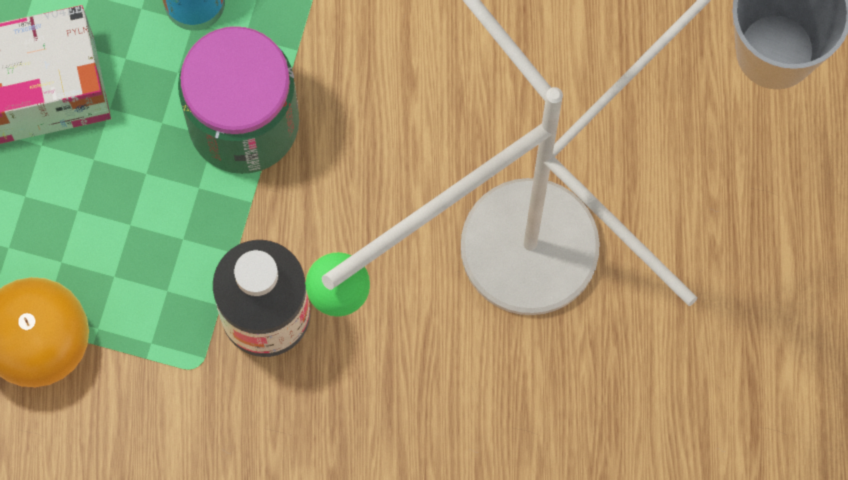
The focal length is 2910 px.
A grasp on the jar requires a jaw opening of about 0.08 meters.
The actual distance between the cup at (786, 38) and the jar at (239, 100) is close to 0.40 meters.
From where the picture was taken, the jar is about 2.11 meters away.
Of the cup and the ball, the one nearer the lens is the ball.
